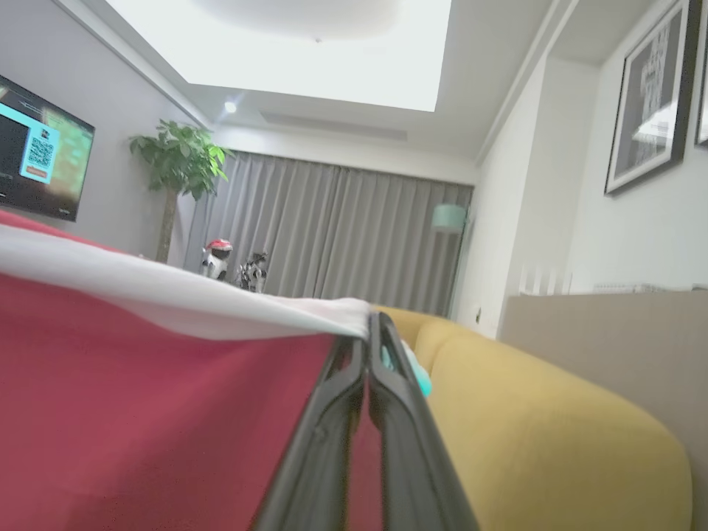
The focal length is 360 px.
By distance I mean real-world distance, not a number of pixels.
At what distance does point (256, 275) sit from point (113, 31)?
88.02 inches

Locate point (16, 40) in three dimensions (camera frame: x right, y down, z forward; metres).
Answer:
(-2.024, -1.351, 2.215)

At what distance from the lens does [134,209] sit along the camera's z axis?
3.253m

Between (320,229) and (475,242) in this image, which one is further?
(320,229)

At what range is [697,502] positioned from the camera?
0.478m

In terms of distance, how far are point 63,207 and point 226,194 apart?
1776 millimetres

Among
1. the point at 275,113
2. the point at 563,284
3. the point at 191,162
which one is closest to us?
the point at 563,284

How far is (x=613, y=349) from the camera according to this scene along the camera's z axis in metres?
0.810

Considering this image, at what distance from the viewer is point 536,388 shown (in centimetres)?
60.3

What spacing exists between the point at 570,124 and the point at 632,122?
1.718ft

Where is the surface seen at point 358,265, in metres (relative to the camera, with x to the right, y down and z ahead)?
(0.055, 0.007, 4.004)

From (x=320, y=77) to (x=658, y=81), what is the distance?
239.3 cm

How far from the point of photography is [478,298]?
245.0cm

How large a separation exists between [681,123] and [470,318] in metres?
1.730

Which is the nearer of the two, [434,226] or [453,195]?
[434,226]

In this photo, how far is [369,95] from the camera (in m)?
3.149

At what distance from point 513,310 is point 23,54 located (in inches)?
126.31

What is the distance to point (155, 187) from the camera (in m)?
3.406

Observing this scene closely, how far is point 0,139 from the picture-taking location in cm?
213.5

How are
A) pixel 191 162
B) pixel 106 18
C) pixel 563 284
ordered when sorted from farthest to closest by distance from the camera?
1. pixel 191 162
2. pixel 106 18
3. pixel 563 284

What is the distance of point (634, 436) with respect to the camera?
49.3 centimetres

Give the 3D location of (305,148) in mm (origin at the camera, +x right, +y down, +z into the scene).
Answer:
(-529, -1282, 4128)

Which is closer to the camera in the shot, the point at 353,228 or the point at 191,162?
the point at 191,162
